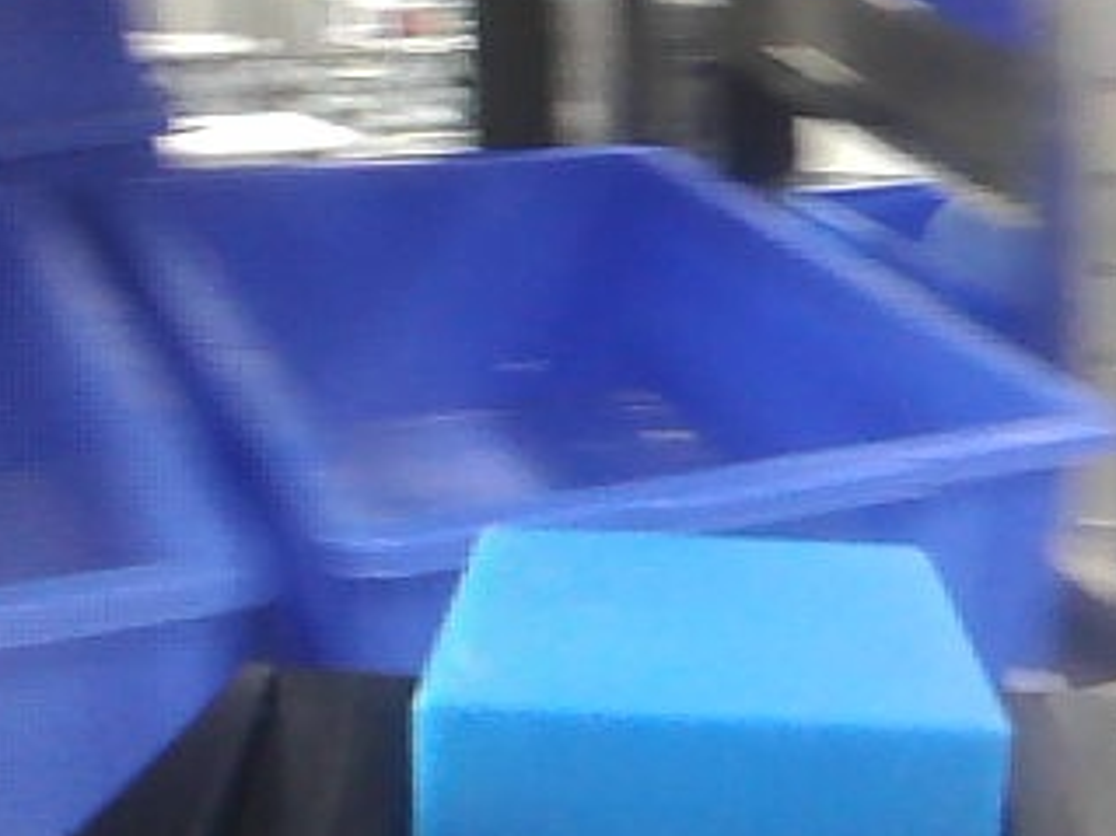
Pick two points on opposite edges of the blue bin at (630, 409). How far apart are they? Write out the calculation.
Physical size ≈ 37.8 cm
Edge pixels: (219, 412), (1104, 407)
Size in the image = sqrt((1104 - 219)^2 + (412 - 407)^2) = 885 px
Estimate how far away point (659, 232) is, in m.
1.041
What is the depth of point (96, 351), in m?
0.756
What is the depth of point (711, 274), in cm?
99.1
